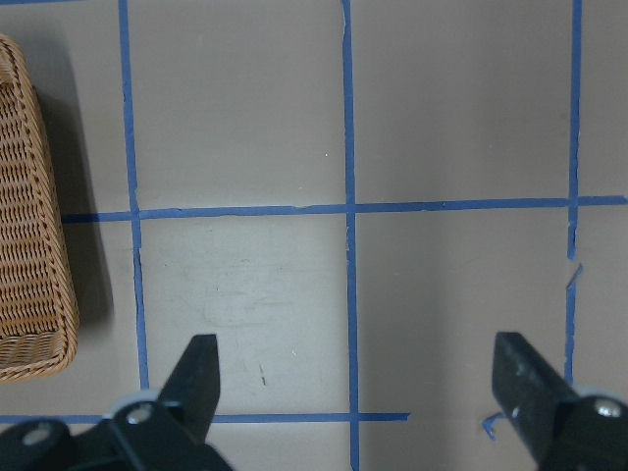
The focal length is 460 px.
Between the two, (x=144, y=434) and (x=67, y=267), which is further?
(x=67, y=267)

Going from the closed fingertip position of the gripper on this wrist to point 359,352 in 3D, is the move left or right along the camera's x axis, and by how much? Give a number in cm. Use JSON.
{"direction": "right", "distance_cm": 3.0}

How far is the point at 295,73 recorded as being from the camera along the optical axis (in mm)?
482

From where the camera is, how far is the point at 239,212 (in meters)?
0.50

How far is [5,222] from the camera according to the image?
1.613 feet

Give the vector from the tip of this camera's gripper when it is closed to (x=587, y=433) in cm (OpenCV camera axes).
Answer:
(4.1, 0.1, -6.9)

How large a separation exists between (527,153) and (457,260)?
134mm

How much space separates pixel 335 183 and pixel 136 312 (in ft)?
0.86

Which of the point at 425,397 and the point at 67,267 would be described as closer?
the point at 67,267

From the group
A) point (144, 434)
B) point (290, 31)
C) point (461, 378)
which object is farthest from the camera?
point (461, 378)

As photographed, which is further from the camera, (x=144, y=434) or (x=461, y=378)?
(x=461, y=378)

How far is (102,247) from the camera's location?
507mm

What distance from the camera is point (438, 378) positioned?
1.676 feet

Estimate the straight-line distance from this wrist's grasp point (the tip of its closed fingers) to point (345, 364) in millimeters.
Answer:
369

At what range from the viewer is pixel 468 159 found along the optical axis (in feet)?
1.59

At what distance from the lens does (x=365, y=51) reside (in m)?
0.48

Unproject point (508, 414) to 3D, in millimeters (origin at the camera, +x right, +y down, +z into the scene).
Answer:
(54, 52, 132)

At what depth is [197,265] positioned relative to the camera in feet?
1.66

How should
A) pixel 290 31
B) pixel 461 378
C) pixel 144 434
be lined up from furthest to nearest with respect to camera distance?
1. pixel 461 378
2. pixel 290 31
3. pixel 144 434

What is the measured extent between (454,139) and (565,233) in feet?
0.51

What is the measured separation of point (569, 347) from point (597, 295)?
6.4 cm

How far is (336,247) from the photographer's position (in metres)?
0.50

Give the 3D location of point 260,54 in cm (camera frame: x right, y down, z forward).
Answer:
(-6.5, -18.8, 48.2)

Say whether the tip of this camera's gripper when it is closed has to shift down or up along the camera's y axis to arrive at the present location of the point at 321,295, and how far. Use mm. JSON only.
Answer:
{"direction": "down", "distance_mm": 30}

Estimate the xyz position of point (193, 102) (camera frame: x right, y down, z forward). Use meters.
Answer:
(-0.137, -0.140, 0.489)

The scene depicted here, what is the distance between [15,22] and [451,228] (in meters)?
0.52

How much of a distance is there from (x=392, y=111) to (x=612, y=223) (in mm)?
264
